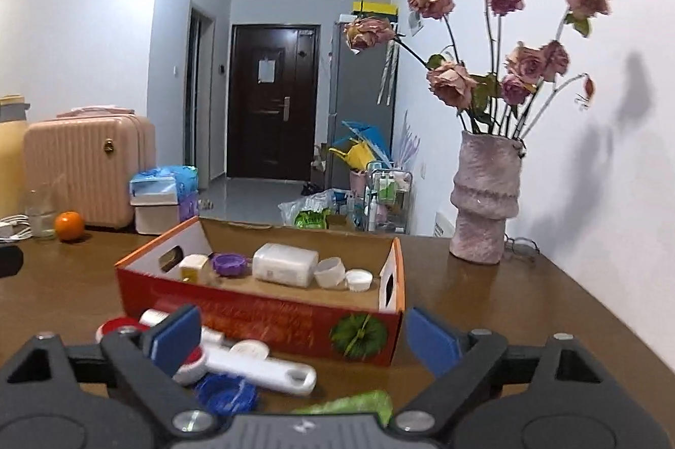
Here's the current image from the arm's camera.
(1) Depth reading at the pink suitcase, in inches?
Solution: 26.3 inches.
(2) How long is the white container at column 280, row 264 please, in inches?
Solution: 3.6 inches.
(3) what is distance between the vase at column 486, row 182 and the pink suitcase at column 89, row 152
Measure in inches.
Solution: 30.1 inches.
